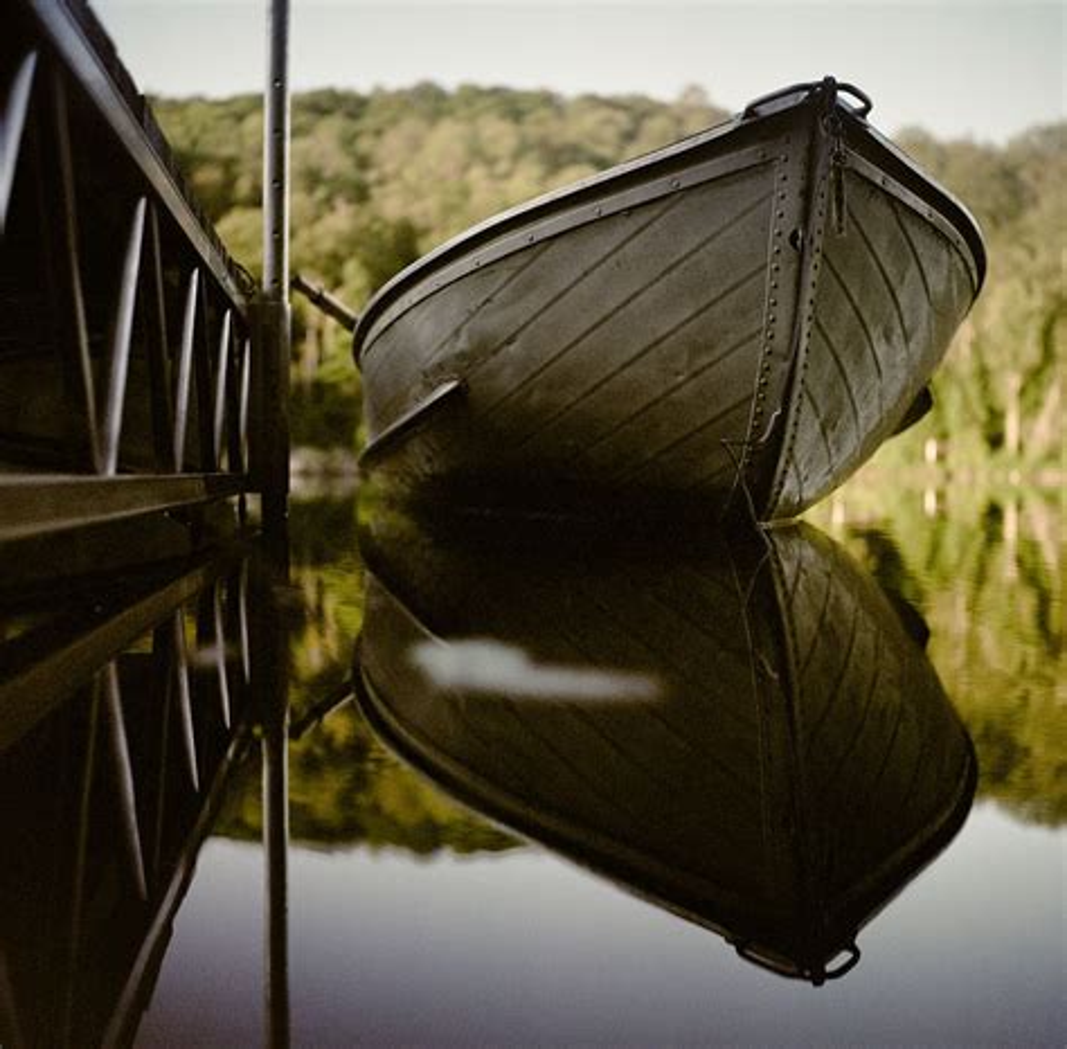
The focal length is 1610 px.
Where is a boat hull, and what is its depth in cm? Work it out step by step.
Location: (676, 325)
Opposite edges: (370, 415), (978, 239)
Apparent size = √((978 - 370)² + (415 - 239)²) = 633 px
Real size ≈ 150.0 cm
Distance from the camera = focal length × real size / apparent size = 1610 × 150.0 / 633 = 381.5 cm
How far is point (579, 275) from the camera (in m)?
3.780
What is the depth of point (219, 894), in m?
1.854
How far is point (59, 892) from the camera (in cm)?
183.1
